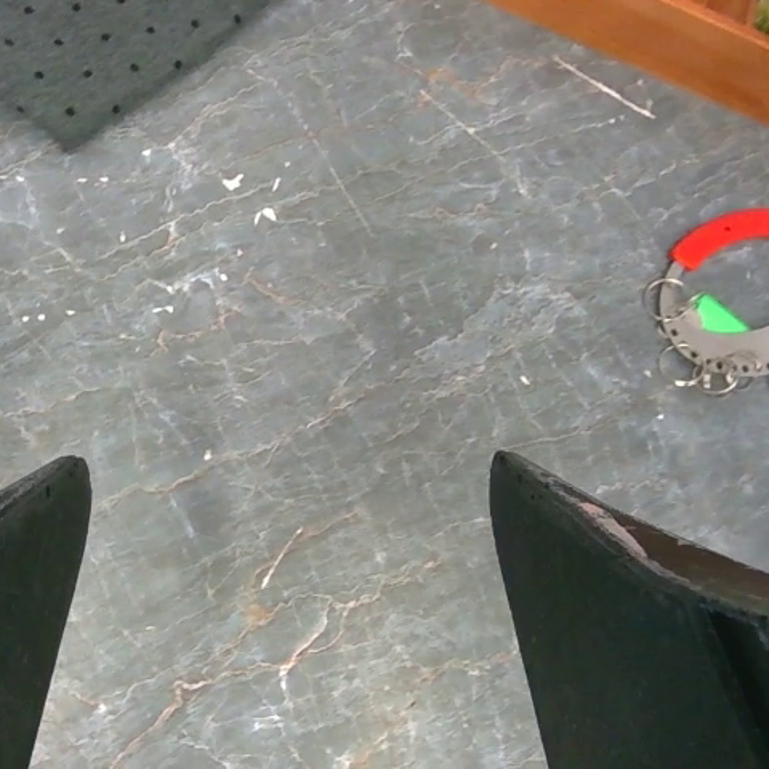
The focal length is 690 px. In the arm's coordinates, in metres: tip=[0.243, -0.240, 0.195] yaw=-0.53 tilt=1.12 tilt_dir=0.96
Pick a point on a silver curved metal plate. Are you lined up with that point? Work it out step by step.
Silver curved metal plate: pixel (758, 351)
Spot straight below the gripper: (227, 514)
Offset right in the picture ≈ 0.296 m
Offset up in the picture ≈ 0.090 m
Picture right, in the arm's axes = (cos(yaw), sin(yaw)) = (cos(-0.53), sin(-0.53)) = (0.863, -0.506)
Picture up, in the arm's axes = (-sin(yaw), cos(yaw)) = (0.506, 0.863)
Move = offset right × picture right + offset up × picture up = 0.296 × (0.863, -0.506) + 0.090 × (0.506, 0.863) = (0.301, -0.072) m
New position = tip + move = (0.243, -0.240) + (0.301, -0.072) = (0.544, -0.312) m
Length of the move = √(0.301² + (-0.072)²) = 0.309 m
Lined up (within 0.02 m)? 0.309 ≥ 0.02, so no
